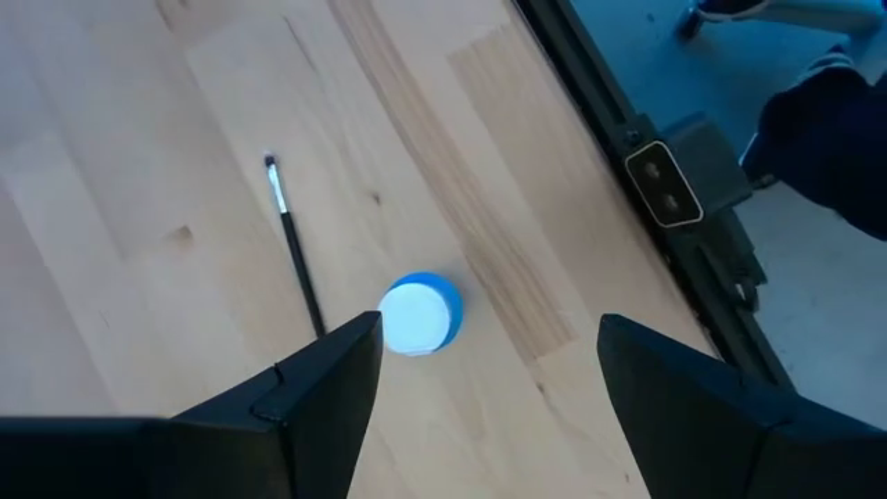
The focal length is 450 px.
**Question:** Side of the thin dark-handled paintbrush seen at (291,250) with respect to the end effector: left or right?
**Answer:** Left.

**Question:** Forward gap along the gripper's pointing direction between gripper tips and the thin dark-handled paintbrush seen at (291,250)?
**Answer:** 0.153 m.

